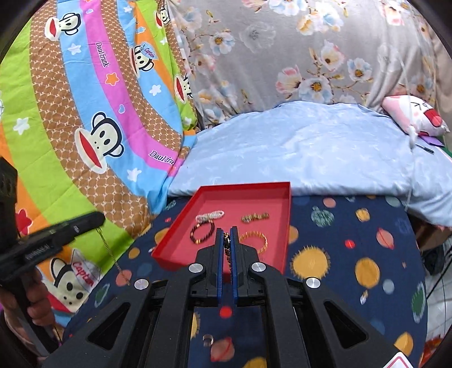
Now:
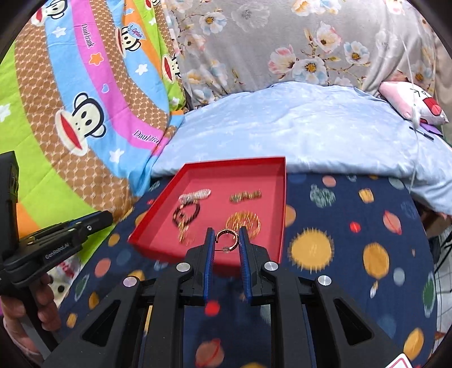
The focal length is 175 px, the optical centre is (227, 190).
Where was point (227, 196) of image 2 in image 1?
[239, 217]
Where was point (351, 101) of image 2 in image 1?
[354, 119]
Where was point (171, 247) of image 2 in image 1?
[189, 260]
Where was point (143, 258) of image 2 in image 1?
[163, 270]
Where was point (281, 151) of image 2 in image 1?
[286, 175]
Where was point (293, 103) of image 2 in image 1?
[299, 123]
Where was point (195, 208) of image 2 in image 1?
[210, 227]
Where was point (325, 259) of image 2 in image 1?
[322, 272]
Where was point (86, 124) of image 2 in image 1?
[105, 143]
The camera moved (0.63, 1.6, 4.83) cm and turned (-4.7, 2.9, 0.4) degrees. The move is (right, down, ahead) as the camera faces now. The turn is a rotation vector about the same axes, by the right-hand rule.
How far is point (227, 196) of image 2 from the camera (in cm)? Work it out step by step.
Same point in image 1: (239, 217)
Lens distortion: small
Without the rotation = (239, 217) rotated by (4.7, -2.9, -0.4) degrees = (230, 202)
Parallax in y = 202 − 196 = 6 px, too small to triangulate
Depth ≈ 35.9 cm
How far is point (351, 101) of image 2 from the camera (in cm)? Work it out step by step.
Same point in image 1: (354, 119)
Lens distortion: too large to triangulate
Depth ≈ 63.9 cm
